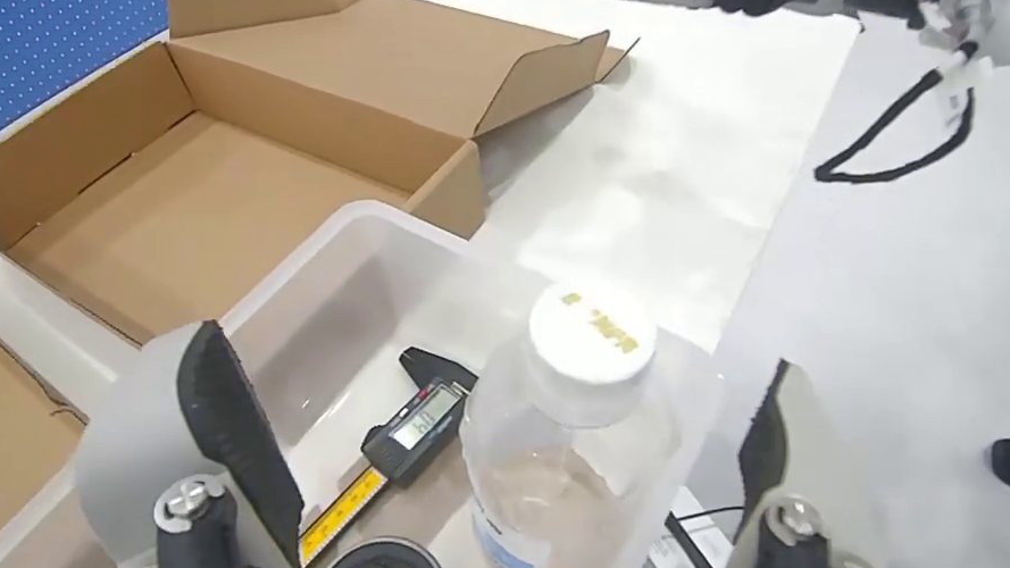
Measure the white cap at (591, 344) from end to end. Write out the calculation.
Actual size ~ 3.2 cm
Edge pixels: (585, 425), (596, 286)
Size in the image = sqrt((596 - 585)**2 + (425 - 286)**2) = 139 px
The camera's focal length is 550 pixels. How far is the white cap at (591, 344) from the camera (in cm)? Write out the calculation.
Depth = focal length * actual size / size in the image = 550 * 3.2 / 139 = 12.7 cm
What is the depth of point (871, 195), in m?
1.51
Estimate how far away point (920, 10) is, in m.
0.23
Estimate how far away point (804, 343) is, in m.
1.23
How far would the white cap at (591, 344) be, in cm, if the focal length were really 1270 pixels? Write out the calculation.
Depth = focal length * actual size / size in the image = 1270 * 3.2 / 139 = 29.2 cm
